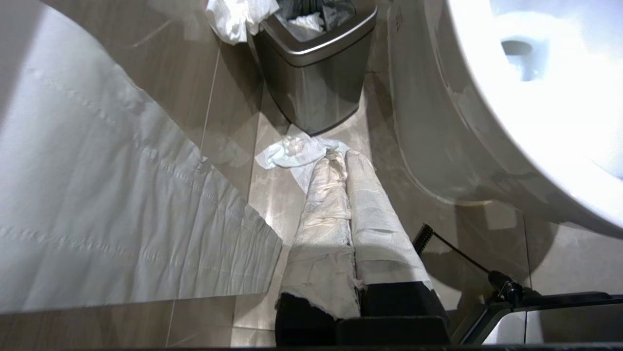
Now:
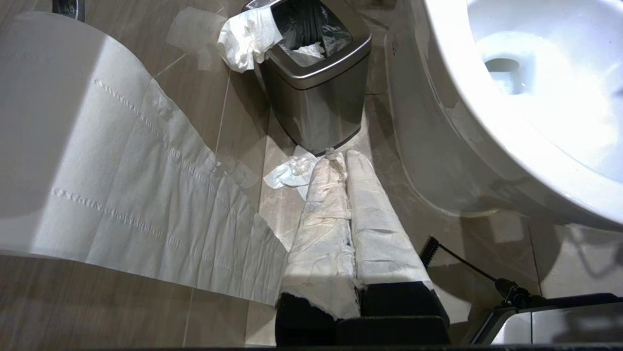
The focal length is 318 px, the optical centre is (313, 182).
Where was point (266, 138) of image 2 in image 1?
[259, 115]
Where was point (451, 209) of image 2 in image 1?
[447, 197]
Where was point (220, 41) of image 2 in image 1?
[209, 7]
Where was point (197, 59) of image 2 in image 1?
[183, 27]
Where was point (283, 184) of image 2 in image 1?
[275, 164]
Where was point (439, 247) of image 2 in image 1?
[433, 235]
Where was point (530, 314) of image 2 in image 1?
[525, 313]
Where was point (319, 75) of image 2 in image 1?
[318, 51]
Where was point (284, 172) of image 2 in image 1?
[277, 152]
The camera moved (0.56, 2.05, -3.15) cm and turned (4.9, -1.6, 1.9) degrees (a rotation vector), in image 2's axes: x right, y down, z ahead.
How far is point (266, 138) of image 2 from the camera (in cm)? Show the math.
In image 1: (259, 115)
Lens distortion: small
Without the rotation = (259, 115) rotated by (-4.9, 1.6, -1.9) degrees = (267, 145)
Parallax in y = 145 − 138 = 7 px, too small to triangulate
Estimated depth ≈ 83.3 cm
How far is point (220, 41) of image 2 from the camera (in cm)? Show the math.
In image 1: (209, 7)
Lens distortion: small
Without the rotation = (209, 7) rotated by (-4.9, 1.6, -1.9) degrees = (218, 45)
Parallax in y = 45 − 41 = 4 px, too small to triangulate
Estimated depth ≈ 50.8 cm
